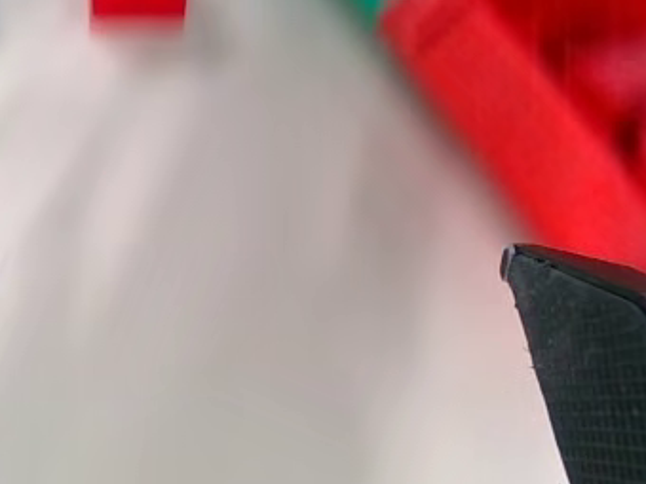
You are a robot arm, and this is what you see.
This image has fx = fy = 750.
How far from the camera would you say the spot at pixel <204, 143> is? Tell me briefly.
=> Roughly 22.8 centimetres.
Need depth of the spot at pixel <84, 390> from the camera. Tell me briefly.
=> Estimated at 18.0 centimetres.
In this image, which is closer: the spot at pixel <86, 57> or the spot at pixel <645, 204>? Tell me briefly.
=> The spot at pixel <645, 204>, by the look of it.
